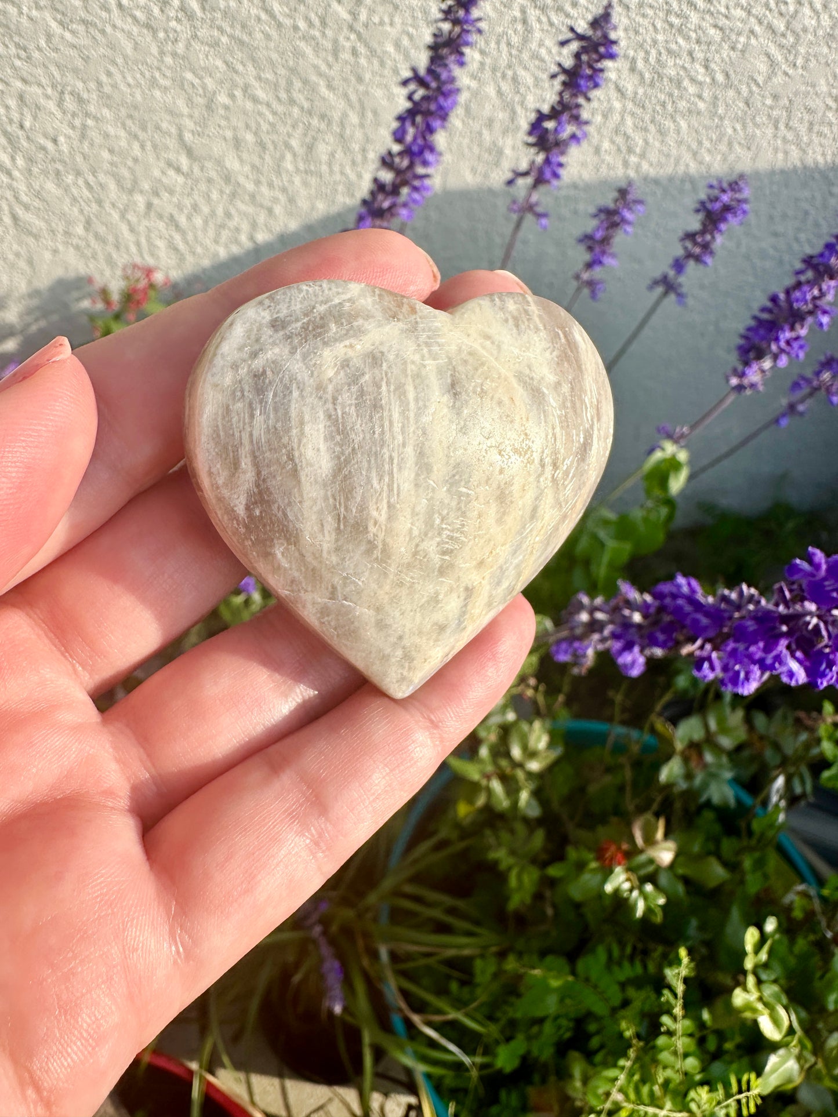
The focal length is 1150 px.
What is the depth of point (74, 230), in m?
0.208
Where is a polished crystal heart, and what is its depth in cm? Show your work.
Location: (396, 458)
Endpoints: (189, 458), (605, 461)
Size in pixels = sqrt((605 - 189)^2 + (461 - 458)^2) = 416 px
Physical size ≈ 5.2 cm
Depth = focal length * physical size / size in pixels = 1150 * 5.2 / 416 = 14.4 cm
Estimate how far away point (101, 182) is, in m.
0.202
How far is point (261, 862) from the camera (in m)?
0.145
